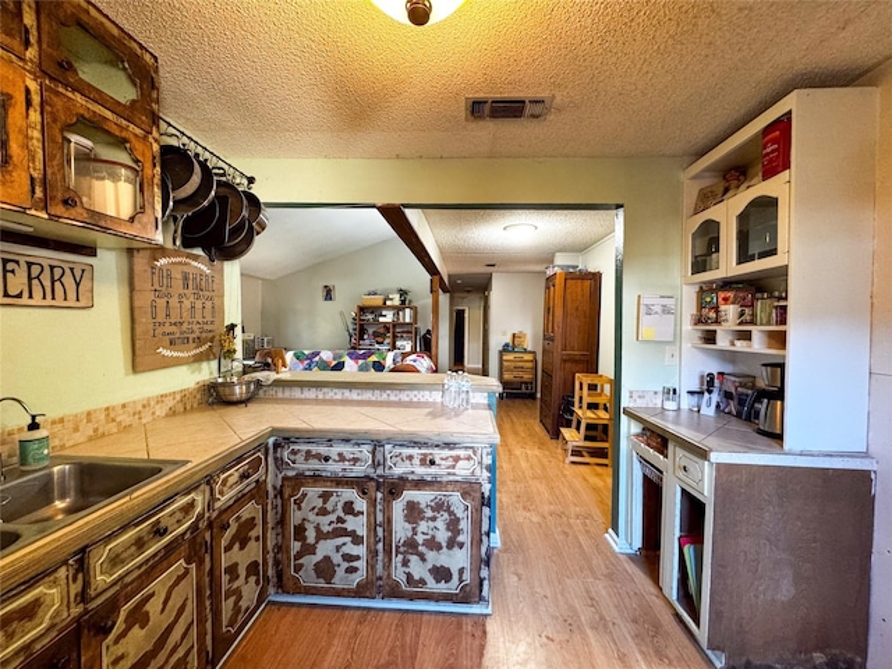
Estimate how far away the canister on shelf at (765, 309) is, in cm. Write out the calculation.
Edge pixels: (766, 293), (761, 325)
True size ≈ 14.7 cm
Apparent size = √((766 - 761)² + (325 - 293)²) = 32 px
Focal length ≈ 370 px
Distance = focal length · true size / apparent size = 370 · 14.7 / 32 = 170.0 cm
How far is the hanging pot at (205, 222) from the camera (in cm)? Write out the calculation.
Edge pixels: (215, 196), (214, 248)
True size ≈ 25.1 cm
Apparent size = √((215 - 214)² + (248 - 196)²) = 52 px
Distance = focal length · true size / apparent size = 370 · 25.1 / 52 = 178.6 cm
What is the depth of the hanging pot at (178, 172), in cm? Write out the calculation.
Edge pixels: (163, 144), (185, 198)
True size ≈ 24.3 cm
Apparent size = √((185 - 163)² + (198 - 144)²) = 58 px
Distance = focal length · true size / apparent size = 370 · 24.3 / 58 = 155.0 cm
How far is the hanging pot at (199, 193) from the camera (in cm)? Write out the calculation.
Edge pixels: (206, 162), (177, 215)
True size ≈ 26.3 cm
Apparent size = √((206 - 177)² + (215 - 162)²) = 60 px
Distance = focal length · true size / apparent size = 370 · 26.3 / 60 = 162.2 cm
